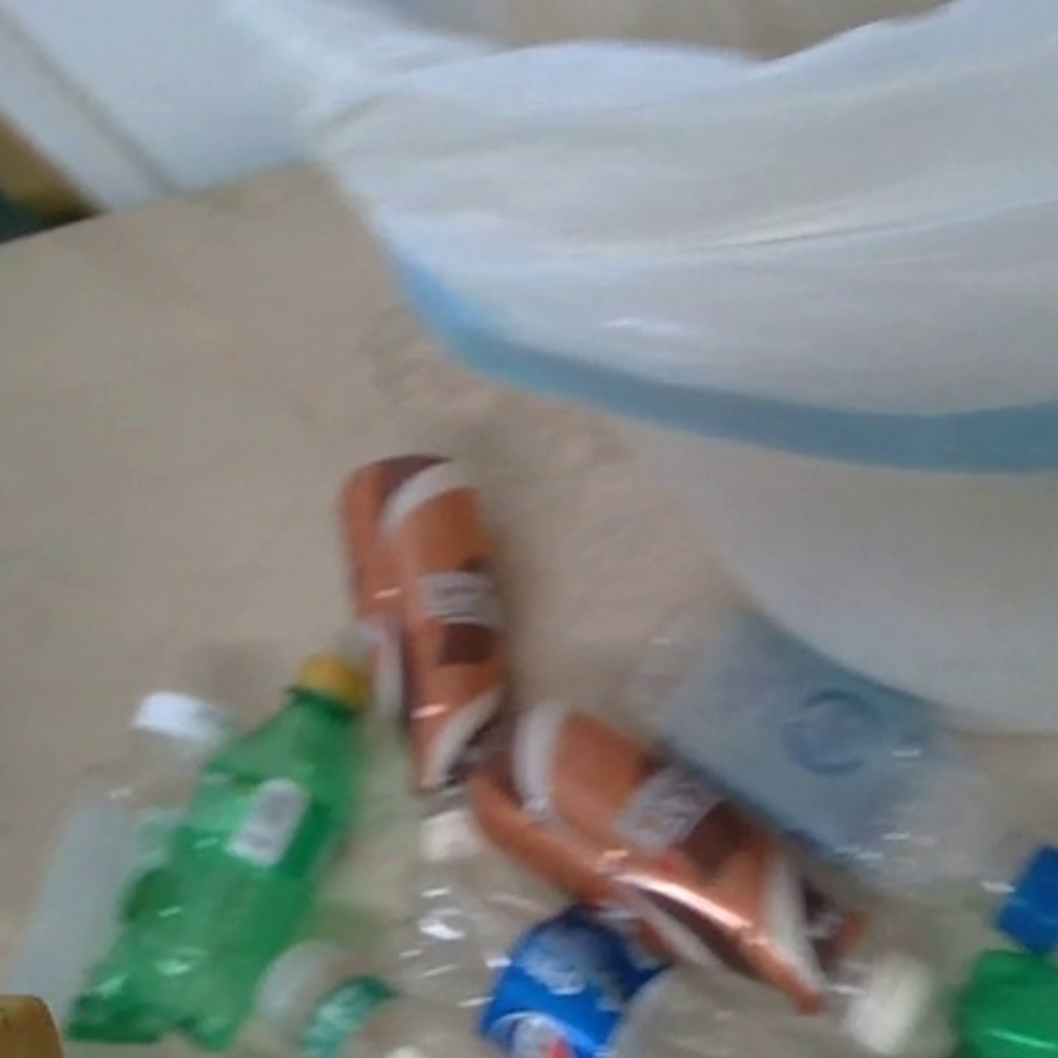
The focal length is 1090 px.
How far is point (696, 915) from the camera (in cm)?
34.6
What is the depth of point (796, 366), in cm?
15.7
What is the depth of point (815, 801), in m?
0.339
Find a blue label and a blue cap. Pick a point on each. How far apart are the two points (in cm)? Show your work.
Blue label: at (571, 981), depth: about 33.8 cm
Blue cap: at (1051, 887), depth: about 31.6 cm
Gap across the image: about 14.4 cm
Depth gap = 33.8 - 31.6 = 2.2 cm
Straight-line distance = sqrt(gap across the image^2 + depth gap^2) = sqrt(14.4^2 + 2.2^2) = 14.6 cm
